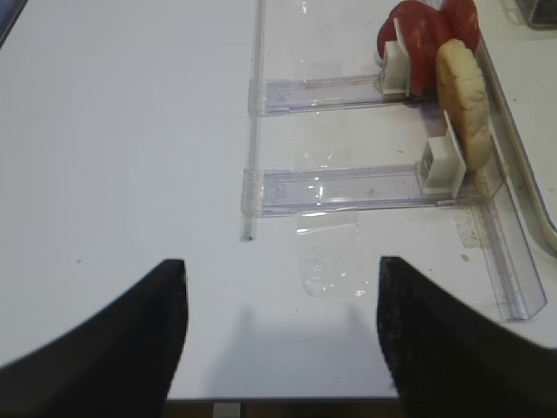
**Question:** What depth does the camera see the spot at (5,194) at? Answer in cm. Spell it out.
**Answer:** thirty-five centimetres

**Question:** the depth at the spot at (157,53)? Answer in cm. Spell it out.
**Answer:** forty-three centimetres

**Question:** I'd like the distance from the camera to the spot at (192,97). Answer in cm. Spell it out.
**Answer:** thirty-nine centimetres

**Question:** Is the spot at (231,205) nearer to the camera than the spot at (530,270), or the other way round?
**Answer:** the spot at (530,270)

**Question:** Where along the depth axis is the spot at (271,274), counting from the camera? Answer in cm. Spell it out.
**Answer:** twenty-nine centimetres

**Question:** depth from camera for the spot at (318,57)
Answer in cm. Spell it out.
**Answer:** forty centimetres

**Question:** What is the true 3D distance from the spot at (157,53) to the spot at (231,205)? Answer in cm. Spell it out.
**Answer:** twenty-one centimetres

